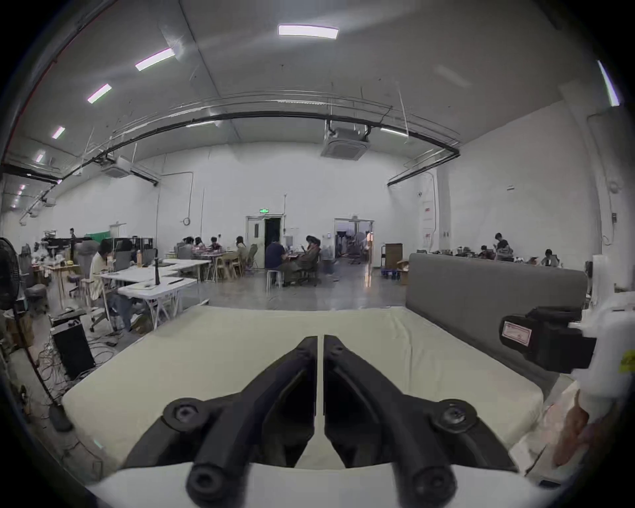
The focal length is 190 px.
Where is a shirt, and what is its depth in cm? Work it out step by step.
Pixel: (274, 253)
Opposite edges: (275, 242), (275, 269)
Size in the image = 269 - 242 = 27 px
Real size: about 60.1 cm
Distance = focal length * real size / size in the image = 190 * 60.1 / 27 = 422.9 cm
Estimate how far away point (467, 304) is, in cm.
88.1
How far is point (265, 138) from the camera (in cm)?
649.7
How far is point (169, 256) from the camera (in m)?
4.515
